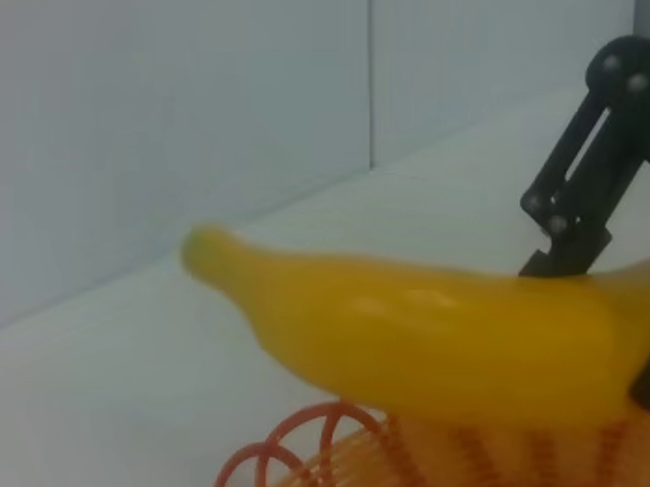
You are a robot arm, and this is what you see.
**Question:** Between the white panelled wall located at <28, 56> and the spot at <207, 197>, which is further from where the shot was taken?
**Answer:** The spot at <207, 197>.

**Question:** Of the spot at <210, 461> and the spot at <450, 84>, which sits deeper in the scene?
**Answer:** The spot at <450, 84>.

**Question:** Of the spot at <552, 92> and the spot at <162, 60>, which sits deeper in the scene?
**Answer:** The spot at <552, 92>.

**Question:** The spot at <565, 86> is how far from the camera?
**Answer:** Approximately 34.6 in.

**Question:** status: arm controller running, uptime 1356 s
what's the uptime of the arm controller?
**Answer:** the arm controller's uptime is 1356 s.

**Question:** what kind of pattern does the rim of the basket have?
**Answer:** it has open, overlapping loops along the rim.

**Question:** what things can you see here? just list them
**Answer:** banana, basket, black gripper, white wall and surface

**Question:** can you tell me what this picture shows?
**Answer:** a black gripper is holding a shiny yellow banana over an orange-red basket, with a pale surface and white wall behind.

